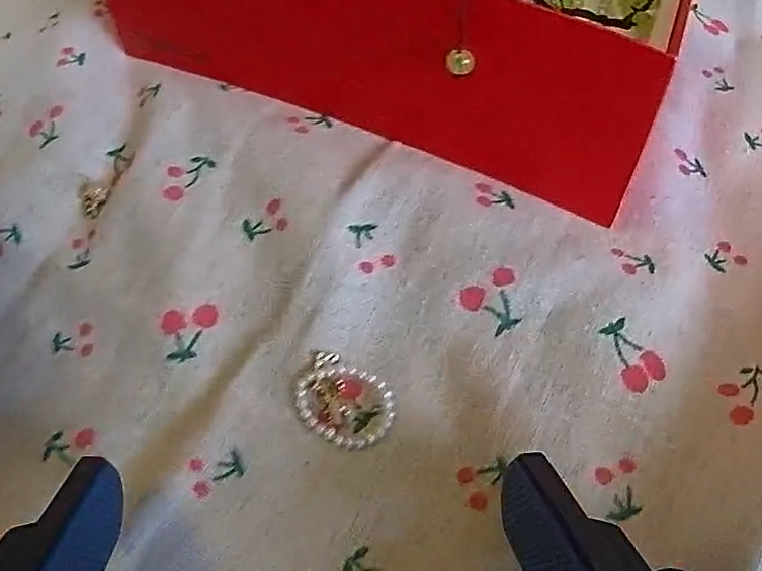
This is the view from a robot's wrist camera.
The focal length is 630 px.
**Question:** Suppose the length of the red box at (383, 63) minus the length of the round pearl brooch came out below zero. Must something have gone wrong?
**Answer:** yes

**Question:** Is it a mistake to try to cover the round pearl brooch with a cloth cut exactly to the outline of the red box at (383, 63)?
**Answer:** no

